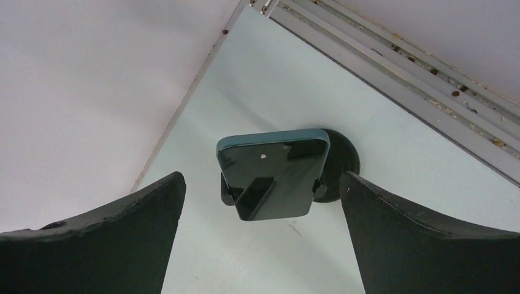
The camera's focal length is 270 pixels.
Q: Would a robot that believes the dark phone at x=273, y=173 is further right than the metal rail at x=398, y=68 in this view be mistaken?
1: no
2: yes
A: 2
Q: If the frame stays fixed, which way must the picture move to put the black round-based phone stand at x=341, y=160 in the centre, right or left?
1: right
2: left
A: 2
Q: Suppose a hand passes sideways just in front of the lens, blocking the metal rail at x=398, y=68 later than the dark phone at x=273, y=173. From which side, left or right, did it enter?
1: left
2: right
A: 1
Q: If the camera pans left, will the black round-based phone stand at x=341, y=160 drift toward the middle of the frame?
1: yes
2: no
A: 2
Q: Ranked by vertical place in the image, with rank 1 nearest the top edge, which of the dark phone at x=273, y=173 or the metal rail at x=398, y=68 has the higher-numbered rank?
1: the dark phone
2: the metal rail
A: 1
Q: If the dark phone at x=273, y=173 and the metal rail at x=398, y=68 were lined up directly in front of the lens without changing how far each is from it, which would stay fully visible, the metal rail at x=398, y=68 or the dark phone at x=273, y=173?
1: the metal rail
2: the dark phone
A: 2
